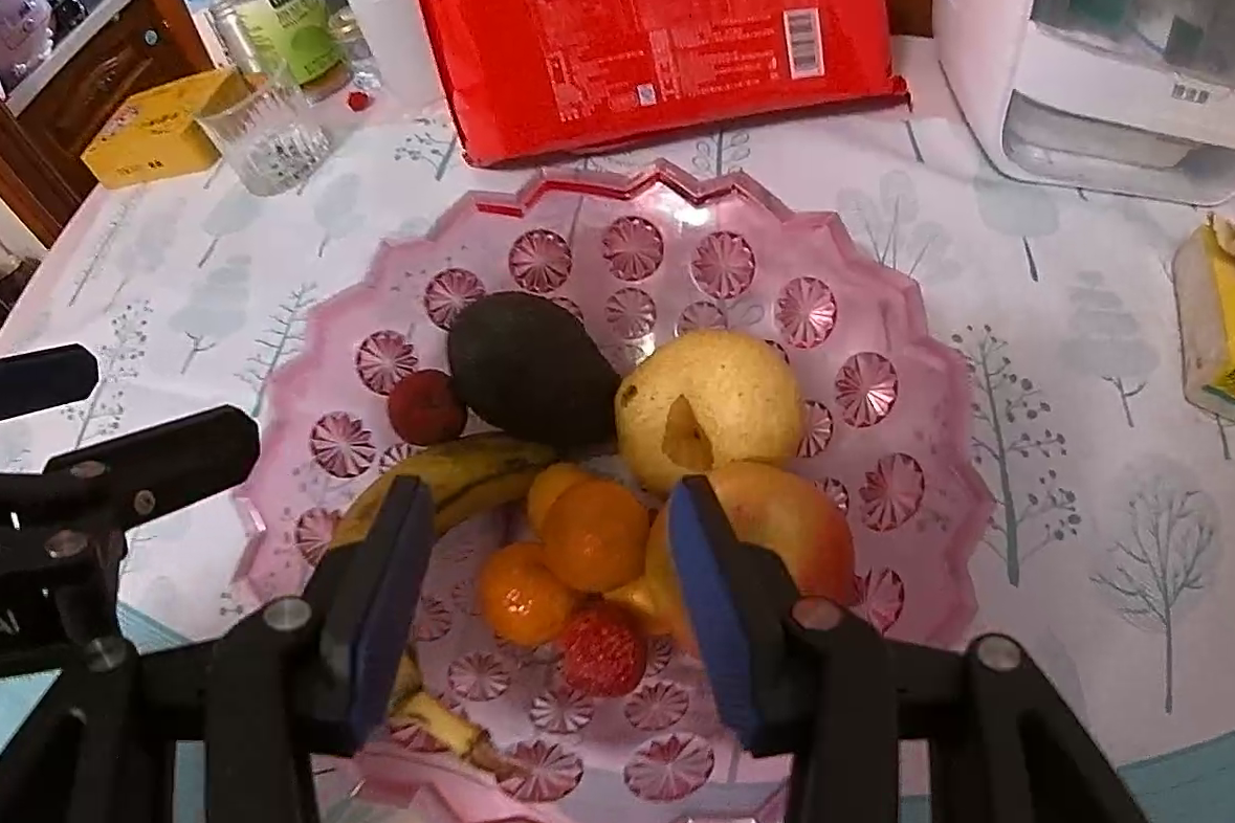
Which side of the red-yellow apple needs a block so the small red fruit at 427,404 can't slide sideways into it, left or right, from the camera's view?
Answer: left
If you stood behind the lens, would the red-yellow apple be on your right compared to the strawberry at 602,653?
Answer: yes
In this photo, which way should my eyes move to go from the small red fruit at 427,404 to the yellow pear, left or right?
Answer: right
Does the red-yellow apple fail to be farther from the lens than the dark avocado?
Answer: yes
